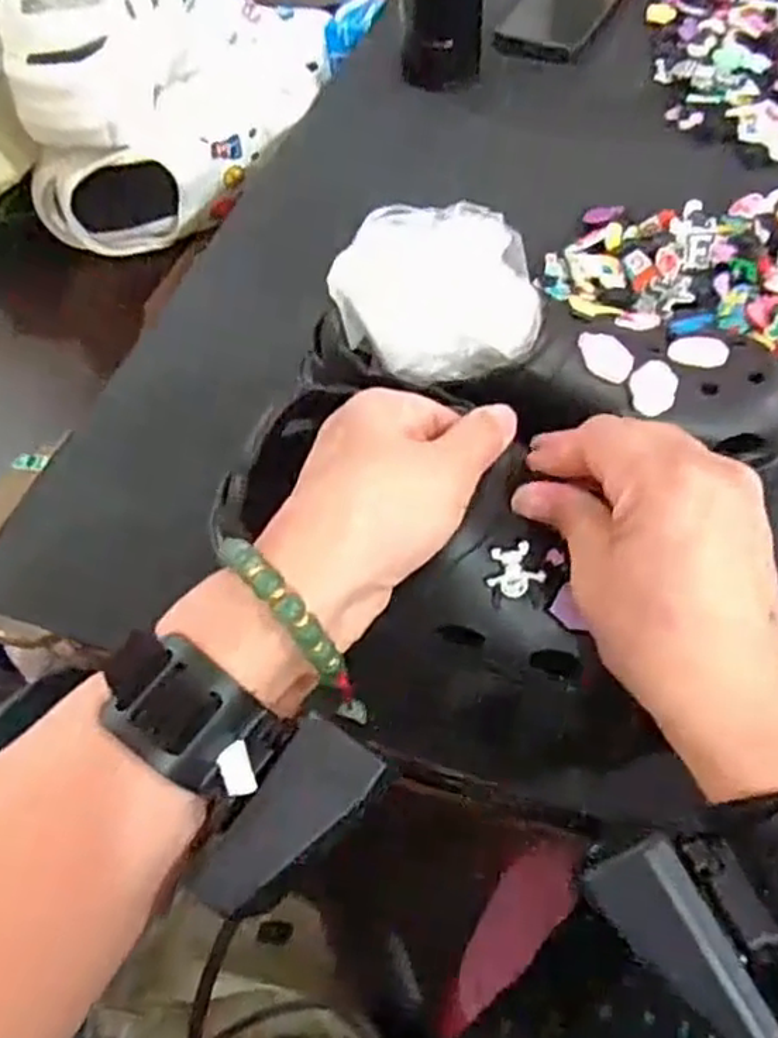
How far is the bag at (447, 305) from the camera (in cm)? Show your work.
Endpoints: (327, 294), (539, 294)
Actual size ≈ 9.4 cm
Size in pixels = 539 - 327 = 212 px
Focal length ≈ 850 px
Distance from the camera = focal length · actual size / size in pixels = 850 · 9.4 / 212 = 37.7 cm
